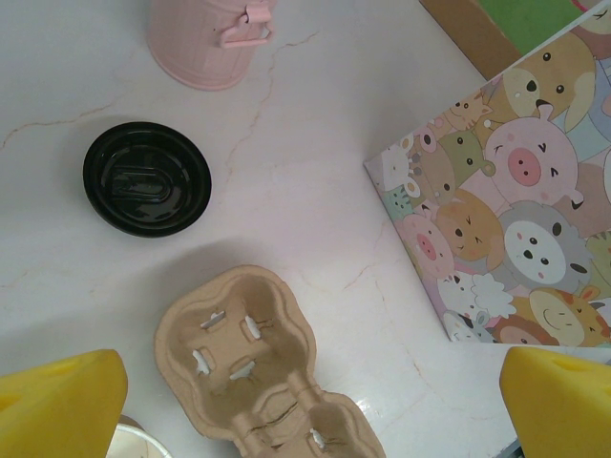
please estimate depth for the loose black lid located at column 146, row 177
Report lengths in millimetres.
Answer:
about 291 millimeters
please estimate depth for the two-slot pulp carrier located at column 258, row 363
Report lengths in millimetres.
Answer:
about 299 millimeters
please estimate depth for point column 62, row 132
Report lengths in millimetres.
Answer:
about 281 millimeters
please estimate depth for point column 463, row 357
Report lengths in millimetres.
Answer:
about 393 millimeters
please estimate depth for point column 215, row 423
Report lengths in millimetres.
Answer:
about 243 millimeters
